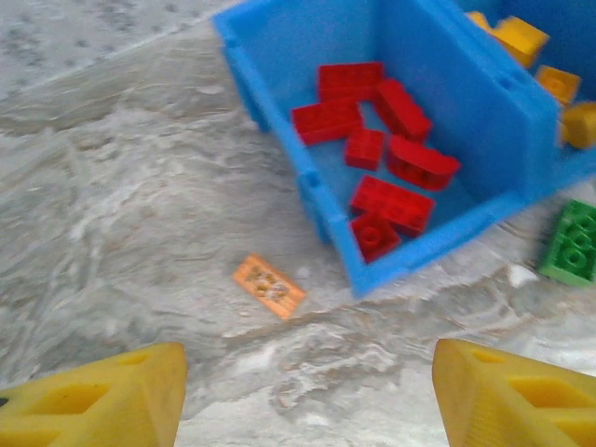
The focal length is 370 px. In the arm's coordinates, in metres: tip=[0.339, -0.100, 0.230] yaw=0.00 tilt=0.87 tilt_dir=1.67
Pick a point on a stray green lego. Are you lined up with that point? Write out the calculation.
Stray green lego: pixel (570, 263)
Spot straight below the gripper: (338, 377)
Gap right in the picture ~ 0.181 m
Gap up in the picture ~ 0.080 m
Picture right, in the arm's axes = (cos(yaw), sin(yaw)) = (cos(0.00), sin(0.00)) = (1.000, 0.000)
Picture up, in the arm's axes = (-sin(yaw), cos(yaw)) = (0.000, 1.000)
Move = gap right * picture right + gap up * picture up = 0.181 * (1.000, 0.000) + 0.080 * (0.000, 1.000) = (0.181, 0.080) m
Goal = tip + move = (0.339, -0.100) + (0.181, 0.080) = (0.520, -0.020) m
Length of the move = sqrt(0.181**2 + 0.080**2) = 0.198 m
Lined up (within 0.02 m)? 0.198 >= 0.02, so no
